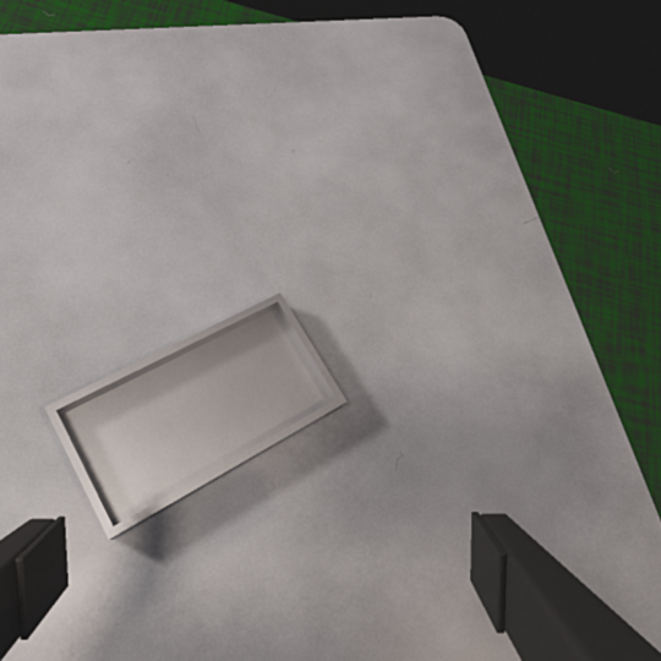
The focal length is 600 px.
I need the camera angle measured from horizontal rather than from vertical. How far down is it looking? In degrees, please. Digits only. 67
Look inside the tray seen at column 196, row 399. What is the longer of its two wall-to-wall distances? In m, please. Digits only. 0.092
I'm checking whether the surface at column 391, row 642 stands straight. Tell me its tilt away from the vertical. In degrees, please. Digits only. 90
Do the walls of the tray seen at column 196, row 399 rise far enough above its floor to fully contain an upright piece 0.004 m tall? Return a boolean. True
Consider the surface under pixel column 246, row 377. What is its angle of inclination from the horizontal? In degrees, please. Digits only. 0
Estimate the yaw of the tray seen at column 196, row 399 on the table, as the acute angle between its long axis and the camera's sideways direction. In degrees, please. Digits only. 32
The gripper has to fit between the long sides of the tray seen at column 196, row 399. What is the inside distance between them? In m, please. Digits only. 0.046
